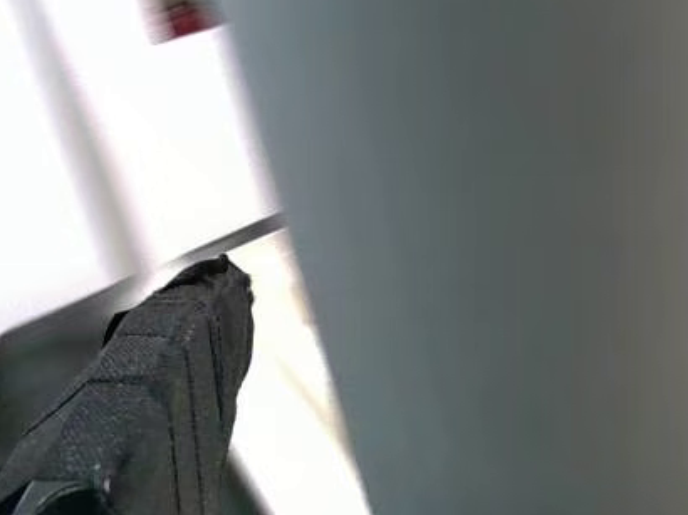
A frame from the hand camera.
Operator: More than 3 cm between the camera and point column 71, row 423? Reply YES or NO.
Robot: YES
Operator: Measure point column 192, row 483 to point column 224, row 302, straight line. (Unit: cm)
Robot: Approximately 2.5 cm
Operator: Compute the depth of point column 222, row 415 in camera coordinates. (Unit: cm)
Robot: Approximately 8.7 cm
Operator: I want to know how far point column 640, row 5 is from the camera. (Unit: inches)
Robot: Approximately 1.4 in
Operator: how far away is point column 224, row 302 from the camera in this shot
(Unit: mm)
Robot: Approximately 93 mm
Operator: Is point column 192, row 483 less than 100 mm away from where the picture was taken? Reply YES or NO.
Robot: YES
